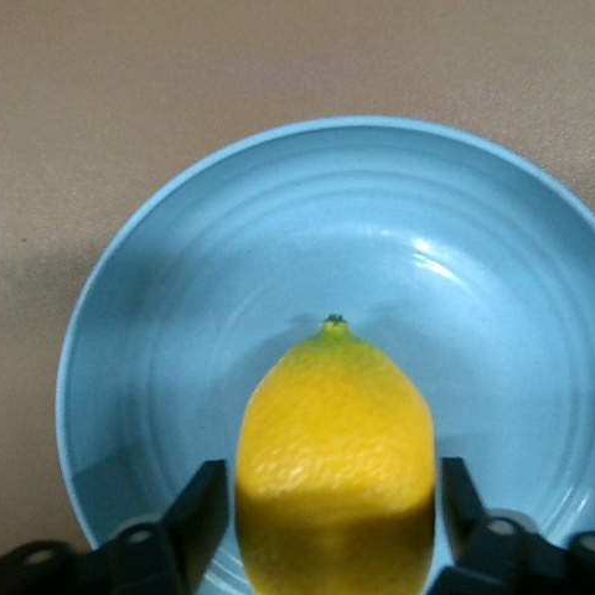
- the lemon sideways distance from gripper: right: 0.003 m
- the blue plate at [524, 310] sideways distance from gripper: right: 0.067 m
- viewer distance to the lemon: 0.121 m
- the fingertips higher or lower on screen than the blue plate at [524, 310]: lower
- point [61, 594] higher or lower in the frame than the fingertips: lower
